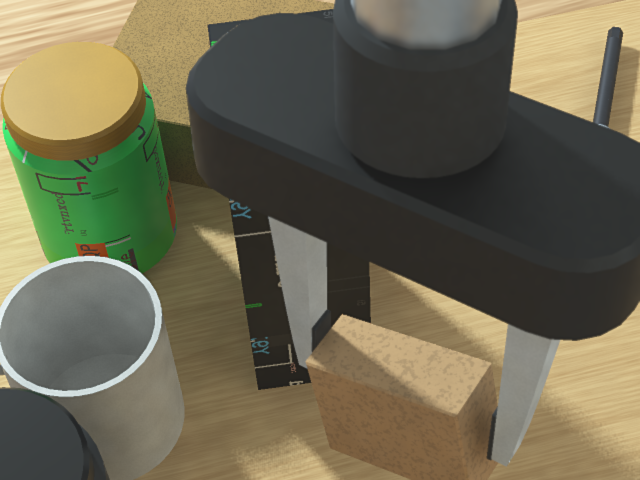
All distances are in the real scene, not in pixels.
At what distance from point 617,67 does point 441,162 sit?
0.470m

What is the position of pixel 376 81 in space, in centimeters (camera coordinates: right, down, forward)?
(1.5, -4.2, 36.2)

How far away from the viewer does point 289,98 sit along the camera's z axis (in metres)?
0.411

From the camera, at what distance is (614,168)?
388mm

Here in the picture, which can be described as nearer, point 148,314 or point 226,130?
point 226,130

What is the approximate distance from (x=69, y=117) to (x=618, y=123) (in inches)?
13.04

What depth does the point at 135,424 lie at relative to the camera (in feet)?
2.107

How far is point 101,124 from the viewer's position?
2.171ft

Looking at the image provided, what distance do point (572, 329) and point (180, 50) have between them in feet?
1.470

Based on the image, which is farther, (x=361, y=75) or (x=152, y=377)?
(x=152, y=377)

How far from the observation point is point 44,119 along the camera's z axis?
0.665m

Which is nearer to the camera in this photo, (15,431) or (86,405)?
(15,431)

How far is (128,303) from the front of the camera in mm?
674

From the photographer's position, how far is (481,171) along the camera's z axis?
0.389 m

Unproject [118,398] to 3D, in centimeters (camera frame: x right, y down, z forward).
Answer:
(-9.2, 7.2, 61.9)

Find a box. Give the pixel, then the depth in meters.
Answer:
[404, 402], 0.481 meters

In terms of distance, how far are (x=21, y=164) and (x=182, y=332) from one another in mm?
126

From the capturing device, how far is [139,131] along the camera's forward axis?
0.681m
